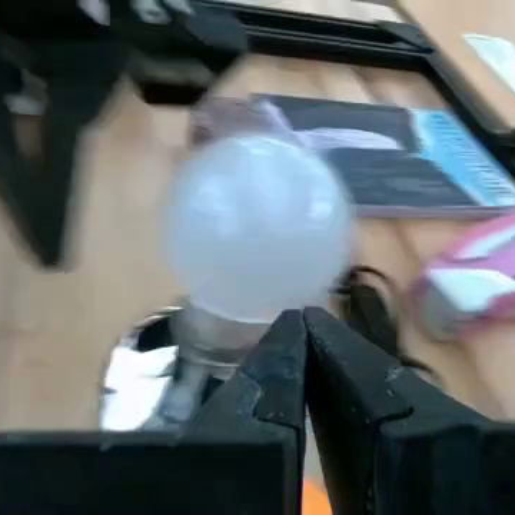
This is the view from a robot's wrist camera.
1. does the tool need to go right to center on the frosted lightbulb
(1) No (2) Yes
(1)
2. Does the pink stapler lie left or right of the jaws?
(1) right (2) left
(1)
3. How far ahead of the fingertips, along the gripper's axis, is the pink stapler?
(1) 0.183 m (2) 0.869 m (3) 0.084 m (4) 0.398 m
(1)
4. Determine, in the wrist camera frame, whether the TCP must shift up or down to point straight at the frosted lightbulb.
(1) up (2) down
(1)
